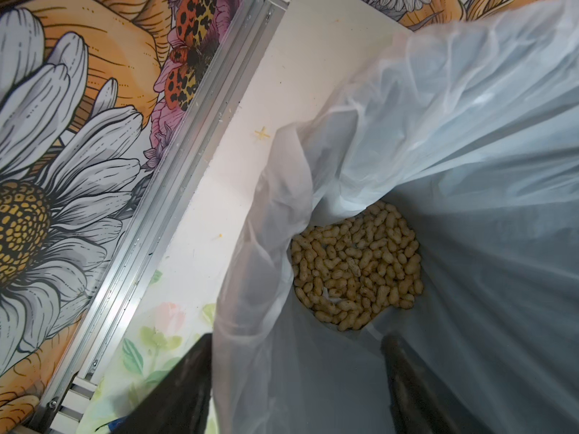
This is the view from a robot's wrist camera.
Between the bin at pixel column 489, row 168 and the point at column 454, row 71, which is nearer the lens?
the point at column 454, row 71
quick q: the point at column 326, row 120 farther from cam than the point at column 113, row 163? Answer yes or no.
no
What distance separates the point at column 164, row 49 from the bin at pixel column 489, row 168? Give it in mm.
338 mm
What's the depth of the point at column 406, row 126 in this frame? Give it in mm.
93 mm
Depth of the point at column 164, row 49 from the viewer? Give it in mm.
282 mm
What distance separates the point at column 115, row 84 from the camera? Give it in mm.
246 mm
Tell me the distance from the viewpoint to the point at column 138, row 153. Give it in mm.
316 mm
